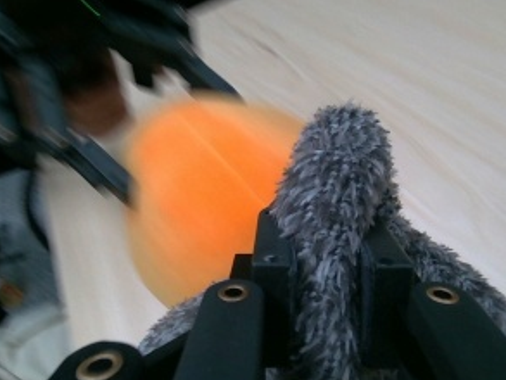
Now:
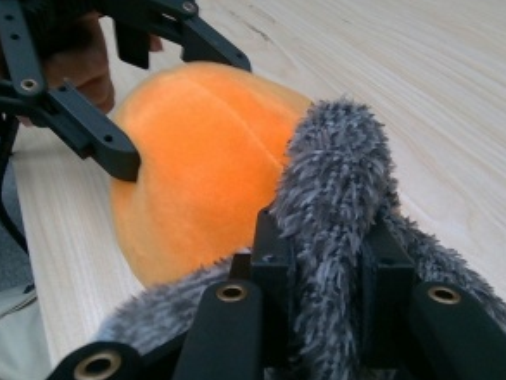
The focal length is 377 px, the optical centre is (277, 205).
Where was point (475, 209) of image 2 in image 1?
[482, 205]
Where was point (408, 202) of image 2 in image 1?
[416, 204]
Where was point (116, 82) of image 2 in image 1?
[135, 105]
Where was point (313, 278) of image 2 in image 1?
moved
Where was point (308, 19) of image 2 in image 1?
[314, 33]
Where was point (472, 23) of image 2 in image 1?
[476, 23]
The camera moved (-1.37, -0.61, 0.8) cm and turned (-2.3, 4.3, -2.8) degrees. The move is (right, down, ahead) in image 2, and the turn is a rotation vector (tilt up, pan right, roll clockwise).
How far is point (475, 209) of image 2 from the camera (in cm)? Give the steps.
Same point in image 1: (482, 205)
Lens distortion: small
Corrected for the turn = (482, 205) rotated by (2.3, -4.3, 2.8) degrees = (447, 199)
Parallax in x = 447 - 475 = -28 px
Pixels from centre = 447 - 277 = 170 px
Depth = (focal length * move right - pixels from centre * move ahead) / parallax = (377 * (-1.37) - 170 * 0.8) / (-28) = (-516.49 - 136) / (-28) = -652.49 / (-28) = 23.3 cm
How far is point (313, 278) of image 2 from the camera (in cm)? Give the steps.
Same point in image 1: it moved, so can't triangulate
Depth: about 7.7 cm
